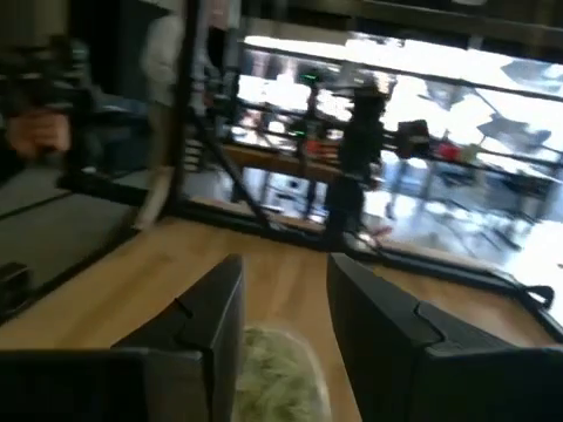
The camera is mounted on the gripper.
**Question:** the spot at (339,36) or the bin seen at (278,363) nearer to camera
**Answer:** Going with the bin seen at (278,363).

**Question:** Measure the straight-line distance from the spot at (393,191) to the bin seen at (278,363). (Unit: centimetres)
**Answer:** It comes to 403.1 cm.

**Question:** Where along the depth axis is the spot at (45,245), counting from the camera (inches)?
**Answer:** 22.8 in.

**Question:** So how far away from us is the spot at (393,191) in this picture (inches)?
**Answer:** About 165.1 in from the camera.

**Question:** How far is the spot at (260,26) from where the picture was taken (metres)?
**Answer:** The camera is 4.088 m from the spot at (260,26).

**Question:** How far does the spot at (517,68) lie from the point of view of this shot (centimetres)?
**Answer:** Close to 396.0 cm.

